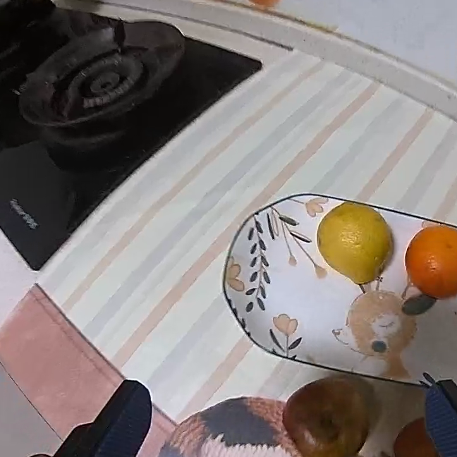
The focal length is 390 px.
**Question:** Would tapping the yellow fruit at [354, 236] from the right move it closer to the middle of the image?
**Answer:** yes

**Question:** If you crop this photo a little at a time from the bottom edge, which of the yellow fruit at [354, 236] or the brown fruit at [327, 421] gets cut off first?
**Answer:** the brown fruit

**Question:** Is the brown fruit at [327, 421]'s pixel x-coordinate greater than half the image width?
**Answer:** yes

